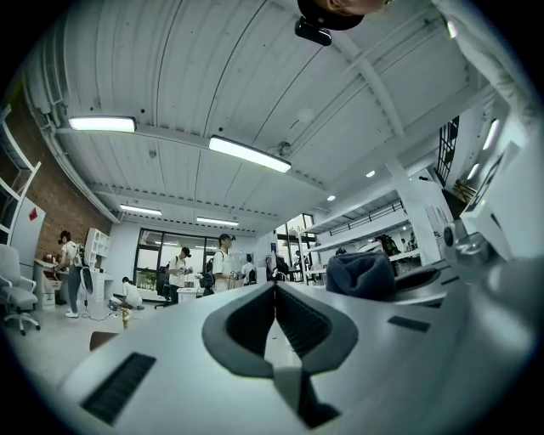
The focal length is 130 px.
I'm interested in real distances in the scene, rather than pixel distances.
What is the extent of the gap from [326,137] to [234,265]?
16.470ft

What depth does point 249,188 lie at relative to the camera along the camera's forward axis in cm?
287.7

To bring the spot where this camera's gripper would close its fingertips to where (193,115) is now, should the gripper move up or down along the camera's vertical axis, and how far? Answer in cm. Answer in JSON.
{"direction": "up", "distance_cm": 140.9}

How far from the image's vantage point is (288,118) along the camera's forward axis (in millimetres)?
1480

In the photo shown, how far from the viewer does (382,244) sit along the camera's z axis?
1.46 meters

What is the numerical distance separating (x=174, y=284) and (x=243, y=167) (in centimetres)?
268.6

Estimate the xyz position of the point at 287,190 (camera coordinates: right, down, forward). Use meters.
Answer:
(0.387, -0.672, 3.081)

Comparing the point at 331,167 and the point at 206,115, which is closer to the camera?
the point at 206,115

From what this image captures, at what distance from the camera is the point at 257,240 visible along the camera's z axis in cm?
582.5

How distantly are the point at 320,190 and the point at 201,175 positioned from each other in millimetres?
2596

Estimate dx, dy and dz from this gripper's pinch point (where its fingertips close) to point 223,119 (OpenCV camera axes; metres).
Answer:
(-0.651, -1.379, 1.289)

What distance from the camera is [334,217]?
6.893ft

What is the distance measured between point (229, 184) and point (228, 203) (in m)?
0.84

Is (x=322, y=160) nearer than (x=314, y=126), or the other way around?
(x=314, y=126)

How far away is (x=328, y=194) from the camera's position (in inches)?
116.47

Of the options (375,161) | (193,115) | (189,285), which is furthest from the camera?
(189,285)

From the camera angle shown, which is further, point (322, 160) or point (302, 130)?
point (322, 160)

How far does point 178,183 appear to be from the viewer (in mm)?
2397

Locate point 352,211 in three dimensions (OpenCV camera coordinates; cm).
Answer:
(132.9, -9.9, 190.7)

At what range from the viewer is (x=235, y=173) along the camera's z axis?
2.40 metres

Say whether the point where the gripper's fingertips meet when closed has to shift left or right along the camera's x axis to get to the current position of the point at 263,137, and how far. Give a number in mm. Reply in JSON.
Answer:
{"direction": "left", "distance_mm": 129}

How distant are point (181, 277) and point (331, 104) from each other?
392.6 cm

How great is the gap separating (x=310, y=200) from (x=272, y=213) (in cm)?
142.5

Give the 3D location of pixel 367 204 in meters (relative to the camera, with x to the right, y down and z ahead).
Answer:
(1.453, -0.208, 1.670)

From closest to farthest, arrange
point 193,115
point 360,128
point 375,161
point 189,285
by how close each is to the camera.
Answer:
point 193,115 → point 360,128 → point 375,161 → point 189,285

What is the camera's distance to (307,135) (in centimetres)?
173.3

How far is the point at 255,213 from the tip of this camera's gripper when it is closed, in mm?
3973
